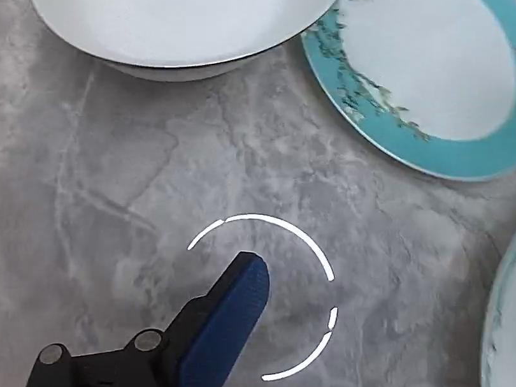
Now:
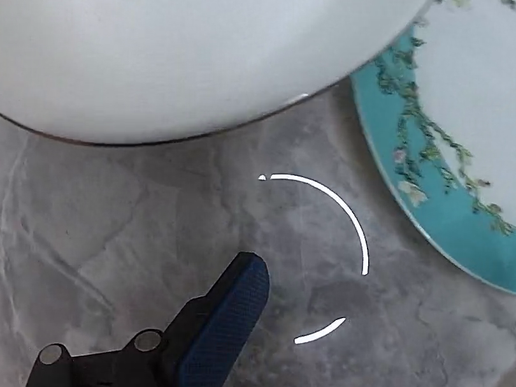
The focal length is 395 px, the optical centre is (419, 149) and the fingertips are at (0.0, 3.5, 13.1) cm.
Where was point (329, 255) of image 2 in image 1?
[307, 167]
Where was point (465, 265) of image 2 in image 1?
[406, 160]
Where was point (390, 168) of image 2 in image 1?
[338, 100]
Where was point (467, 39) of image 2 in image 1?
[374, 20]
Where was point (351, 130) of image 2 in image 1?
[309, 81]
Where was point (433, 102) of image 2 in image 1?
[358, 61]
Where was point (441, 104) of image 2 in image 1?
[364, 61]
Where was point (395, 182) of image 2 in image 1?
[343, 108]
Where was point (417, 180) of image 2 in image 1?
[356, 107]
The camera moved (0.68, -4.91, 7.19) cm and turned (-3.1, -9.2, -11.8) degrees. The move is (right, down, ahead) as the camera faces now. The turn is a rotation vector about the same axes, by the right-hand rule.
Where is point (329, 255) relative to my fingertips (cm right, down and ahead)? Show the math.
Match in image 1: (307, 167)
Lens distortion: small
With the camera's turn undone = (307, 167) rotated by (3.1, 9.2, 11.8) degrees = (374, 129)
Shift in y = 129 - 255 = -126 px
Pixels from centre = 129 - 149 = -20 px
Depth = (focal length × move down - pixels from centre × move ahead) / shift = (395 × (-4.91) - (-20) × 7.19) / (-126) = (-1939.45 - (-143.8)) / (-126) = -1795.65 / (-126) = 14.3 cm
Right of the camera ≈ -3.4 cm
Down from the camera ≈ 4.0 cm
From the fingertips = (right, down, depth) - fingertips = (-3.4, 4.0, 14.3) - (0.0, 3.5, 13.1) = (-3.4, 0.5, 1.2) cm
Between the fingers? maybe
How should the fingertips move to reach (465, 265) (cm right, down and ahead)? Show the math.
Match in image 1: (406, 160)
Lens distortion: small
With the camera's turn undone = (406, 160) rotated by (3.1, 9.2, 11.8) degrees = (469, 142)
Shift in y = 142 - 265 = -123 px
Pixels from centre = 142 - 149 = -7 px
Depth = (focal length × move down - pixels from centre × move ahead) / shift = (395 × (-4.91) - (-7) × 7.19) / (-123) = (-1939.45 - (-50.33)) / (-123) = -1889.12 / (-123) = 15.4 cm
Right of the camera ≈ 1.9 cm
Down from the camera ≈ 4.7 cm
From the fingertips = (right, down, depth) - fingertips = (1.9, 4.7, 15.4) - (0.0, 3.5, 13.1) = (1.9, 1.2, 2.3) cm
Between the fingers? no
